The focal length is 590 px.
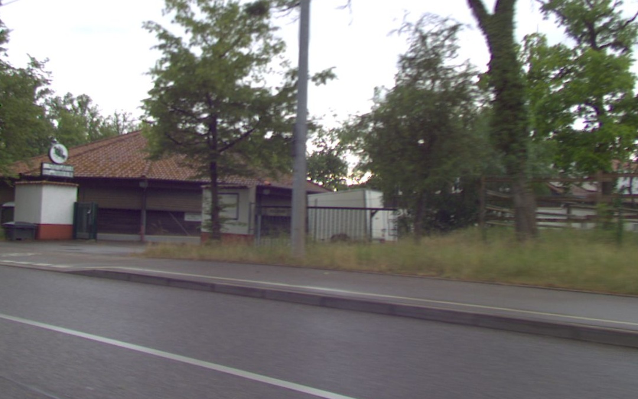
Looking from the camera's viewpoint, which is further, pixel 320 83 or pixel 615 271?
pixel 320 83

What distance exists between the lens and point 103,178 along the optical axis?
24.5 meters

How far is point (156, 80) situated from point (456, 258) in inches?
360

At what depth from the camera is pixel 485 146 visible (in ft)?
48.5

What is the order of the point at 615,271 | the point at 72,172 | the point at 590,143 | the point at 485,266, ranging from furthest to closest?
the point at 590,143, the point at 72,172, the point at 485,266, the point at 615,271

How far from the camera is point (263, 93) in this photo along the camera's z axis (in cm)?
1503

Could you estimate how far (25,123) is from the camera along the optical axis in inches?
851

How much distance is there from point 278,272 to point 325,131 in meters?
7.10

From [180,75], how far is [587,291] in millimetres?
10374

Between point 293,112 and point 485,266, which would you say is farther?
point 293,112

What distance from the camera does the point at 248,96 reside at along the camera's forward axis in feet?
45.9

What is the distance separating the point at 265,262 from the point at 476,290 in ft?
16.6

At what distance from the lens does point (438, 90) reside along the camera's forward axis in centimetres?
1459

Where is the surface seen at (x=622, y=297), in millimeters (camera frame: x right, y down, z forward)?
(3935, 1247, 8322)

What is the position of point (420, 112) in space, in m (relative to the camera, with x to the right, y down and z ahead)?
(2.36, -2.01, 14.30)

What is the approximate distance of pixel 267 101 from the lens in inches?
567

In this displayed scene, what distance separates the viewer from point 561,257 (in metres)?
10.1

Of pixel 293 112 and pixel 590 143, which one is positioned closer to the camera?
pixel 293 112

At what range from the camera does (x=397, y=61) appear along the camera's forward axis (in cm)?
1736

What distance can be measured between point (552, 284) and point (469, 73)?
6414 millimetres

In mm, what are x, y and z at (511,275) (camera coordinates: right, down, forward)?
(3048, 1177, 9963)

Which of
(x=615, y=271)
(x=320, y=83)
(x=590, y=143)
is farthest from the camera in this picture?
(x=590, y=143)

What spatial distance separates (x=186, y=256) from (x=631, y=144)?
24476mm
